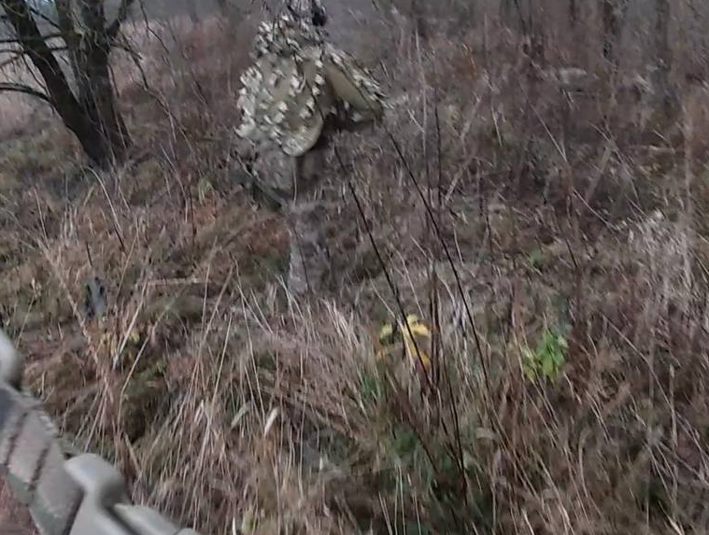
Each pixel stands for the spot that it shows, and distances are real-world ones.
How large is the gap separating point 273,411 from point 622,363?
3.99ft

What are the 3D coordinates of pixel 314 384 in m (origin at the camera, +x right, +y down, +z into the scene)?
(-0.15, 0.43, 3.30)

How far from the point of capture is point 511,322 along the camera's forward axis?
318 centimetres

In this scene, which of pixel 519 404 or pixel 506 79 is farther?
pixel 506 79

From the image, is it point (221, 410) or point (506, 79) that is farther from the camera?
point (506, 79)

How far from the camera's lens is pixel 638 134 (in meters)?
6.03

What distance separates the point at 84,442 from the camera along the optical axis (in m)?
3.16

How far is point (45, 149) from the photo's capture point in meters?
9.84

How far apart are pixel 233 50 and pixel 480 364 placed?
6.24 m

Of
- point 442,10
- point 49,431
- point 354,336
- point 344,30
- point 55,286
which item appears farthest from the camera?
point 442,10

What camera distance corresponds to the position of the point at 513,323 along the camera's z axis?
316 cm

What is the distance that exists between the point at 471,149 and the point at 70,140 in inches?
202

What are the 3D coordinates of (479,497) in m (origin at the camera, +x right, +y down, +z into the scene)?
(0.38, 0.70, 2.70)

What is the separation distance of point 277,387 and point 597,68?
5.26m

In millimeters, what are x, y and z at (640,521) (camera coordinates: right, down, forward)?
(824, 733, 2513)

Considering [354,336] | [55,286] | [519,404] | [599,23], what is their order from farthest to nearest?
[599,23]
[55,286]
[354,336]
[519,404]

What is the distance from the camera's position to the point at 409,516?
276cm

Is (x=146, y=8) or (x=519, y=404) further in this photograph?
(x=146, y=8)

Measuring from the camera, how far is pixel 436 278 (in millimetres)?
3281

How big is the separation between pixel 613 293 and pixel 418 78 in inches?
134

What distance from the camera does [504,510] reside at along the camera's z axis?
263cm

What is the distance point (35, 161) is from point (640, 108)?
6178 millimetres

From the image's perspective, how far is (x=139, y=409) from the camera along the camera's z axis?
3427 mm
